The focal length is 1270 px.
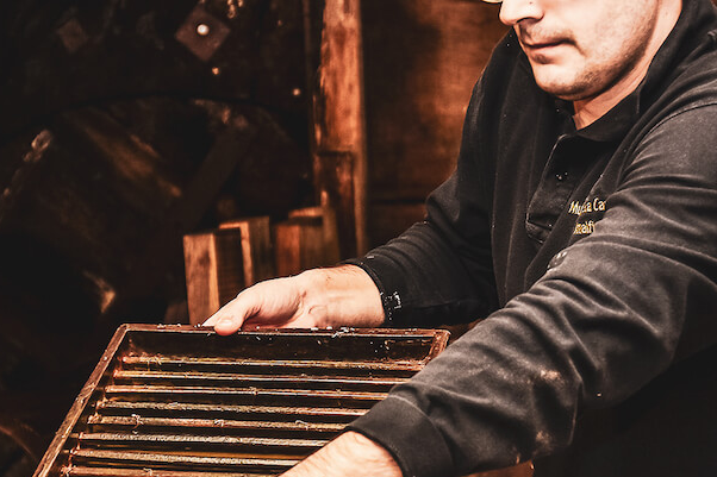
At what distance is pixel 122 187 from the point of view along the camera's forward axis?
4610 millimetres

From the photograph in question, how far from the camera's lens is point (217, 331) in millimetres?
1876

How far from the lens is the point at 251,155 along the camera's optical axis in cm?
459

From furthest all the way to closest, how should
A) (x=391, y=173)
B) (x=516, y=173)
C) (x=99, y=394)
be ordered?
(x=391, y=173) → (x=516, y=173) → (x=99, y=394)

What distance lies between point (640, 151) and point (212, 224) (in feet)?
10.1

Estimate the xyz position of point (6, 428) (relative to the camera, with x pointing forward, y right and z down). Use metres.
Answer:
(3.75, -1.06, 0.57)

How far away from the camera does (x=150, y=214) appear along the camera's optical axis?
4.58m

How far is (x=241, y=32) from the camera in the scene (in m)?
4.54

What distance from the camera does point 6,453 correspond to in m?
3.74

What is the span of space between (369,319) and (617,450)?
51 cm

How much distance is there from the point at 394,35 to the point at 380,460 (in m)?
2.82

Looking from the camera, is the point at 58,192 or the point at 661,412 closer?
the point at 661,412

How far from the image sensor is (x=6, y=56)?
457 cm

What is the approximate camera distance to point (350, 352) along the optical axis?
1.85 meters

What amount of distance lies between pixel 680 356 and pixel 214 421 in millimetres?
617

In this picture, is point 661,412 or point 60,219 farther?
point 60,219

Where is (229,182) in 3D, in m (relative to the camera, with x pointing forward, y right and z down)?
(4.60, -0.47, -0.20)

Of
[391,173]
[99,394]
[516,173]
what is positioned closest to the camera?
[99,394]

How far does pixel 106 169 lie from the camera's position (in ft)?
15.1

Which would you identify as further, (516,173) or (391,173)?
(391,173)

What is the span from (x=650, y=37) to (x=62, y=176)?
3.10m

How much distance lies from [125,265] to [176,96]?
651 millimetres

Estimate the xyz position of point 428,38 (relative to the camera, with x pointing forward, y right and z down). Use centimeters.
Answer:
(400, 22, -63)
